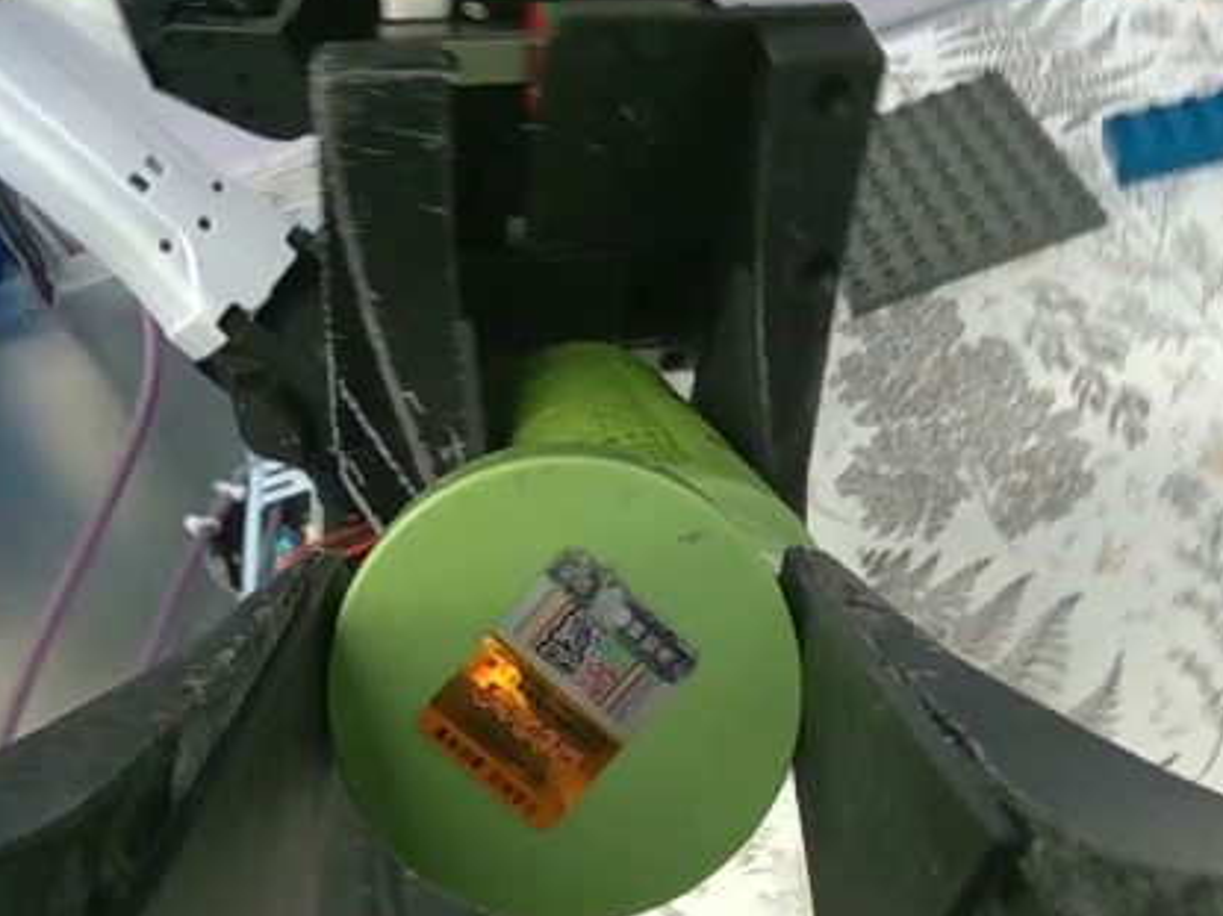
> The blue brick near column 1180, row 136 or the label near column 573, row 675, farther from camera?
The blue brick.
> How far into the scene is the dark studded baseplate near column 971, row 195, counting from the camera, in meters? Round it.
0.64 m.
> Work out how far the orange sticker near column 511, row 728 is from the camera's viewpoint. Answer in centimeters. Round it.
13 cm.
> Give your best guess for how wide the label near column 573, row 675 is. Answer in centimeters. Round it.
2 cm.
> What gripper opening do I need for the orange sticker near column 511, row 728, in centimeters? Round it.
2 cm.
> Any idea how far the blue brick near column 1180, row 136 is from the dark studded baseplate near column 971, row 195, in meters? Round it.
0.10 m.
